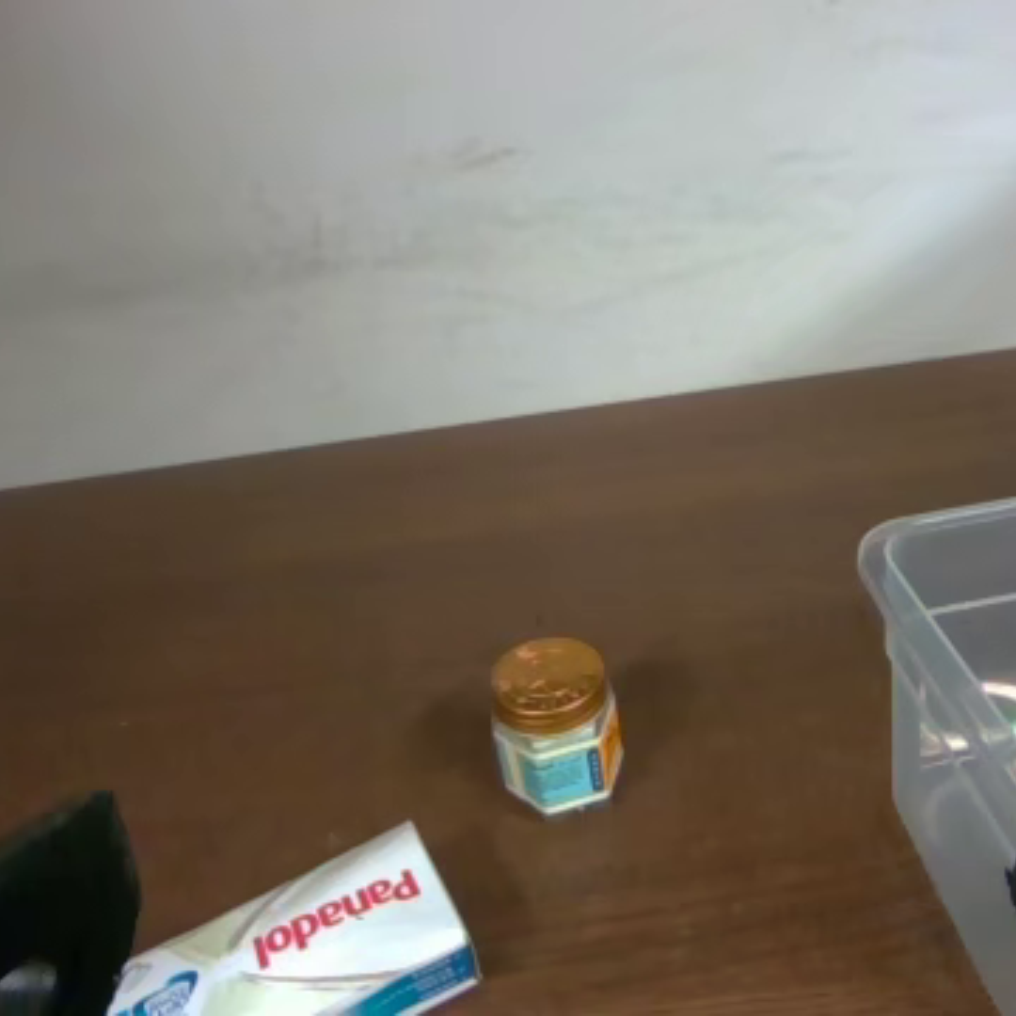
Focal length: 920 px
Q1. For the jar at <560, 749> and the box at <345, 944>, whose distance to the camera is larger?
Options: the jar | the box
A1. the jar

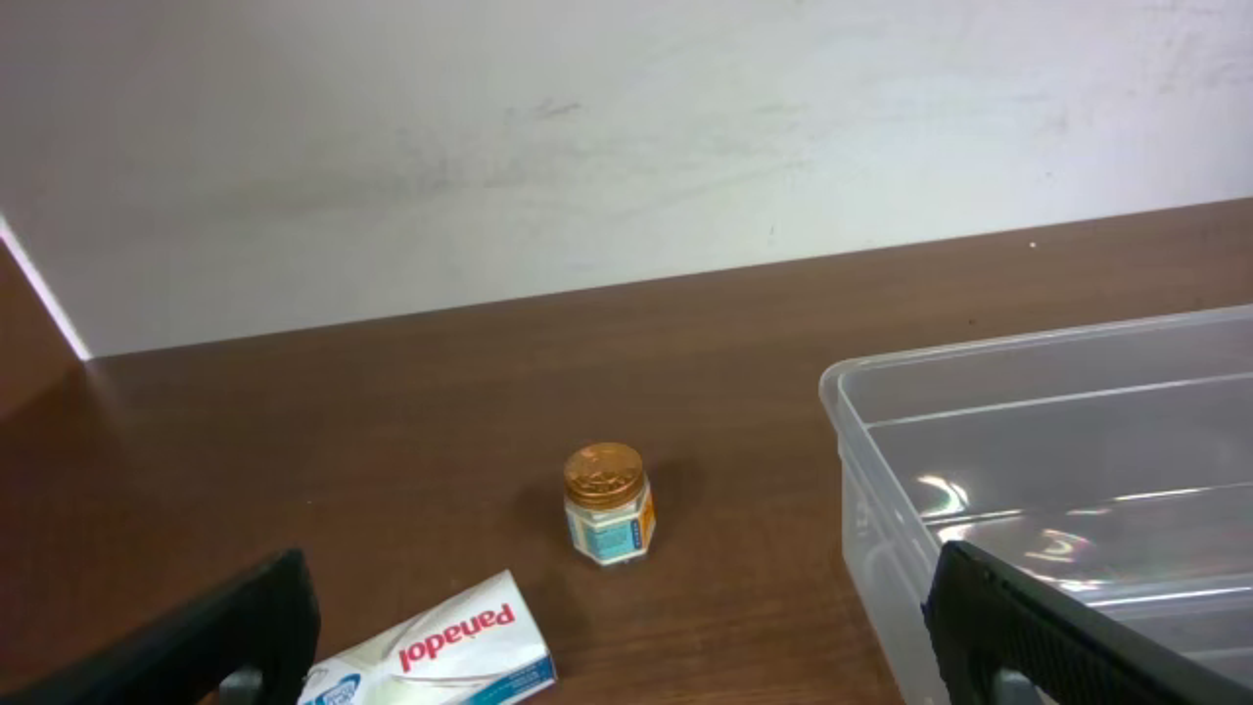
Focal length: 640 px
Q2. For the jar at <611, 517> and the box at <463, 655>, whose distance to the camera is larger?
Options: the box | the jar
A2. the jar

